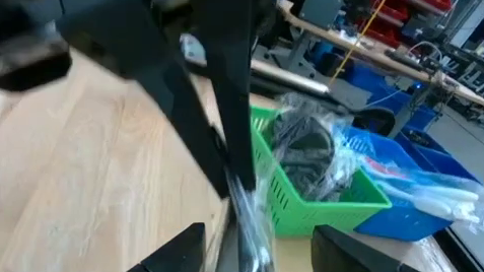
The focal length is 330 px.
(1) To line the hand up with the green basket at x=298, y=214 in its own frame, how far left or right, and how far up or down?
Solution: The gripper should go 5.1 cm to the right and 6.8 cm down.
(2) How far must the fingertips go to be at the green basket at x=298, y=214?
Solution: Around 17.3 cm to the green basket.
